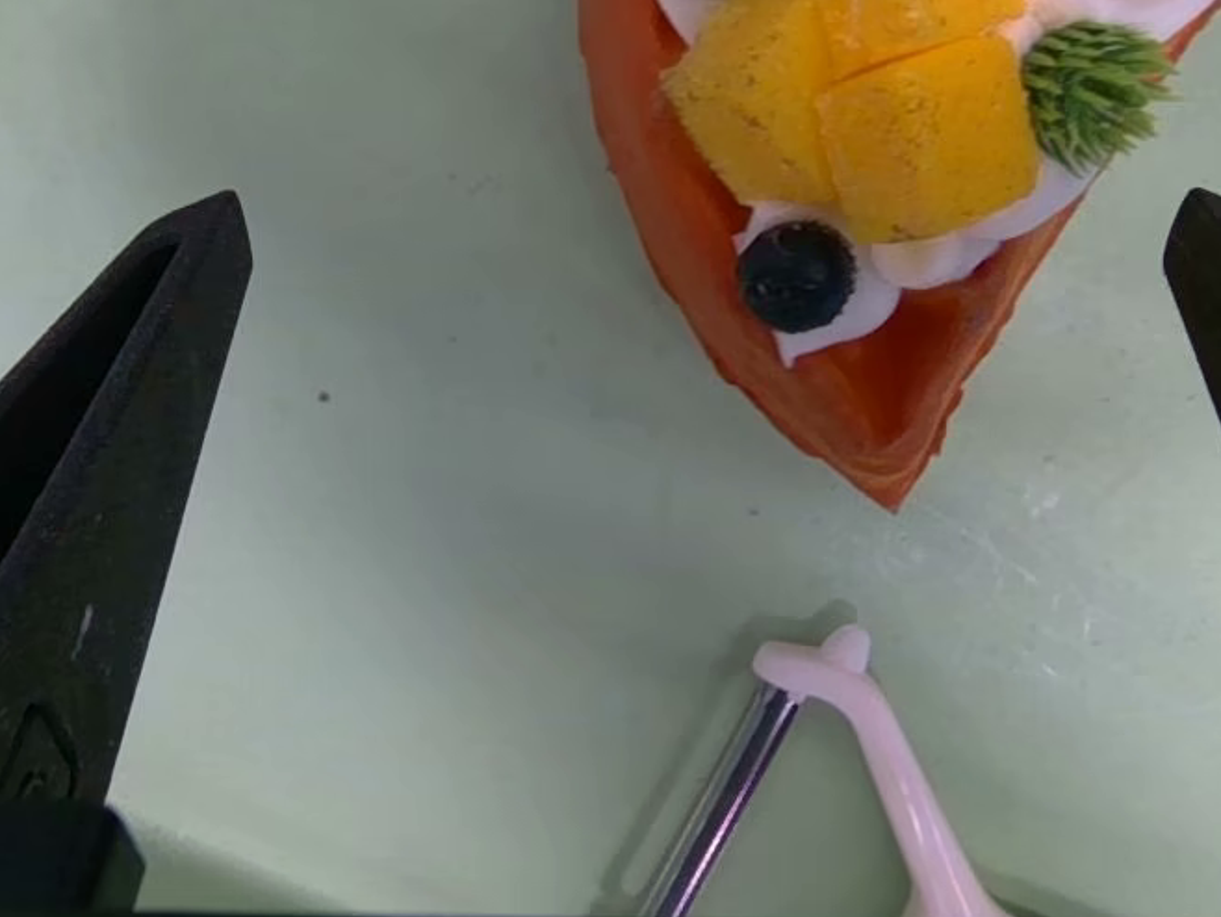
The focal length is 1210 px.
The span of the green sprig from edge to edge is 15 mm.
The range from the camera to the green sprig is 122 mm.
